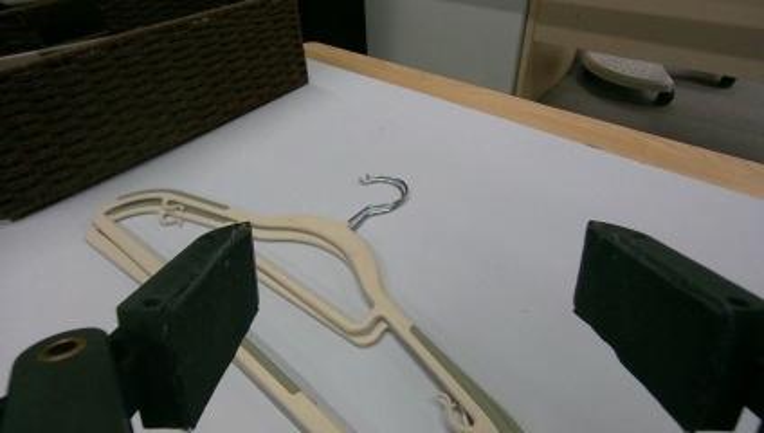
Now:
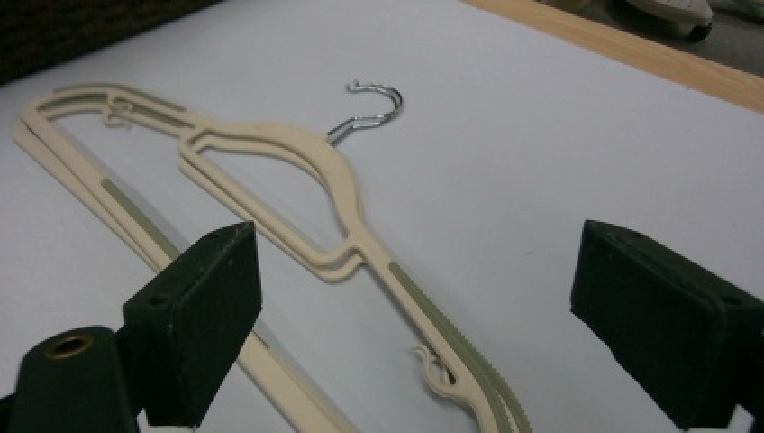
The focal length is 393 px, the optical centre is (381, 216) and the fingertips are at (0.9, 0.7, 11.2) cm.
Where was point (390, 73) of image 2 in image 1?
[395, 167]
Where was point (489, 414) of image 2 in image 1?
out of view
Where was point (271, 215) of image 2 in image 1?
[307, 293]
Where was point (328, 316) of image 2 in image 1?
[363, 375]
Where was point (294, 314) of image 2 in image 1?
[334, 376]
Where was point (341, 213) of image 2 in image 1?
[366, 287]
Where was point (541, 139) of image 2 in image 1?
[527, 215]
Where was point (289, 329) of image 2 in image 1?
[331, 388]
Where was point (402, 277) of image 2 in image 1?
[422, 338]
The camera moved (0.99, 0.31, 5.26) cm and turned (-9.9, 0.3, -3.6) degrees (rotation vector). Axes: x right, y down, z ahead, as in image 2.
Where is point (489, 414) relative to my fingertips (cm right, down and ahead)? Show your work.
In image 1: out of view, so can't triangulate
Depth ~ 16.8 cm
Right of the camera = (x - centre x) * depth / focal length = (489 - 381) * 16.8 / 393 = 4.6 cm
Down from the camera = (y - centre y) * depth / focal length = (414 - 216) * 16.8 / 393 = 8.5 cm
Offset = (right, down, depth) - fingertips = (4.6, 8.5, 16.8) - (0.9, 0.7, 11.2) = (3.7, 7.8, 5.6) cm
Between the fingers? no
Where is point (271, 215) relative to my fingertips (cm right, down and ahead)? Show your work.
In image 1: (307, 293)
Lens distortion: small
Corrected for the turn = (307, 293) rotated by (9.9, -0.3, 3.6) degrees = (304, 219)
Shift in x = 304 - 271 = 33 px
Pixels from centre = 304 - 381 = -77 px
Depth = (focal length * move right - pixels from centre * move ahead) / shift = (393 * 0.99 - (-77) * 5.26) / 33 = (389.07 - (-405.02)) / 33 = 794.09 / 33 = 24.1 cm
Right of the camera = (x - centre x) * depth / focal length = (271 - 381) * 24.1 / 393 = -6.7 cm
Down from the camera = (y - centre y) * depth / focal length = (215 - 216) * 24.1 / 393 = -0.1 cm
Offset = (right, down, depth) - fingertips = (-6.7, -0.1, 24.1) - (0.9, 0.7, 11.2) = (-7.6, -0.8, 12.9) cm
Between the fingers? no
